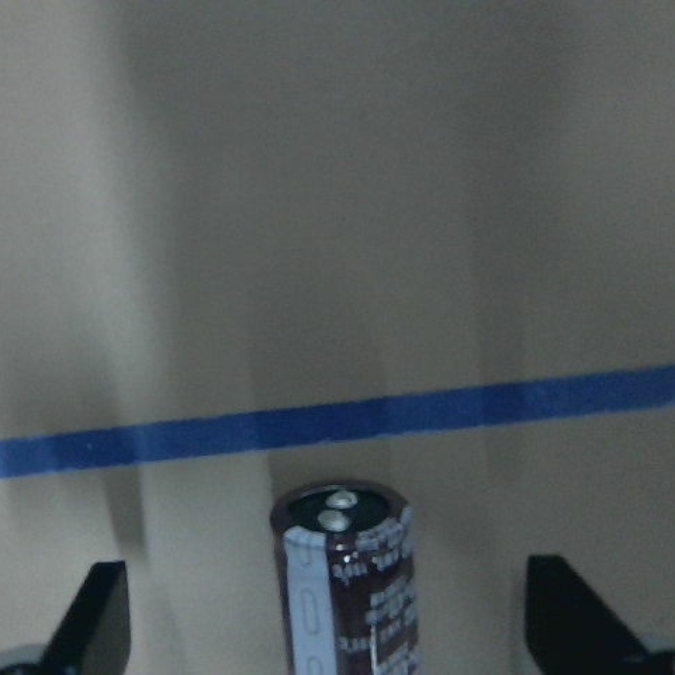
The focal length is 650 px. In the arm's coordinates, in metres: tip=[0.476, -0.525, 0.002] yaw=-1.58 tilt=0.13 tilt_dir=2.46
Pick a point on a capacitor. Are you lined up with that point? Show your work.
Capacitor: at (349, 585)
Where the gripper would land: (321, 573)
Gap right in the image ≈ 0.007 m
Gap up in the image ≈ 0.000 m
Image right, in the arm's axes = (cos(yaw), sin(yaw)) = (cos(-1.58), sin(-1.58)) = (-0.009, -1.000)
Image up, in the arm's axes = (-sin(yaw), cos(yaw)) = (1.000, -0.009)
Move = gap right × image right + gap up × image up = 0.007 × (-0.009, -1.000) + 0.000 × (1.000, -0.009) = (0.000, -0.007) m
Target = tip + move = (0.476, -0.525) + (0.000, -0.007) = (0.476, -0.532) m
Distance to move = √(0.000² + (-0.007)²) = 0.007 m
Lined up (within 0.02 m)? 0.007 < 0.02, so yes
